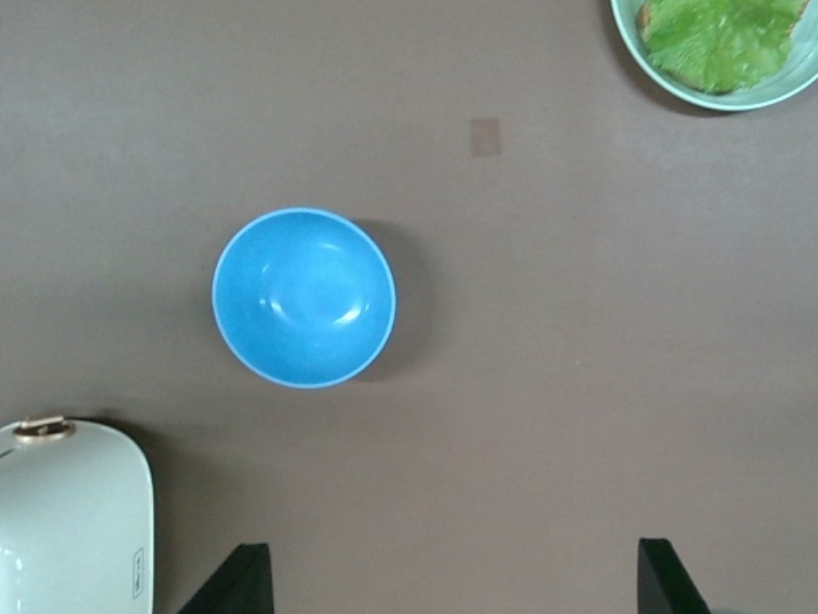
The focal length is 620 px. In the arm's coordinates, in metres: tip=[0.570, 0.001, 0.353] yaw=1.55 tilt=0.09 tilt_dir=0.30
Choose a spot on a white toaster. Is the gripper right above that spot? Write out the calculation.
White toaster: pixel (51, 544)
Where the gripper would land: (472, 316)
Gap right in the picture ~ -0.278 m
Gap up in the picture ~ -0.122 m
Picture right, in the arm's axes = (cos(yaw), sin(yaw)) = (cos(1.55), sin(1.55)) = (0.021, 1.000)
Picture up, in the arm's axes = (-sin(yaw), cos(yaw)) = (-1.000, 0.021)
Move = gap right * picture right + gap up * picture up = -0.278 * (0.021, 1.000) + (-0.122) * (-1.000, 0.021) = (0.116, -0.281) m
Target = tip + move = (0.570, 0.001) + (0.116, -0.281) = (0.686, -0.280) m
Length of the move = sqrt(0.116**2 + (-0.281)**2) = 0.304 m
Lined up (within 0.02 m)? 0.304 >= 0.02, so no
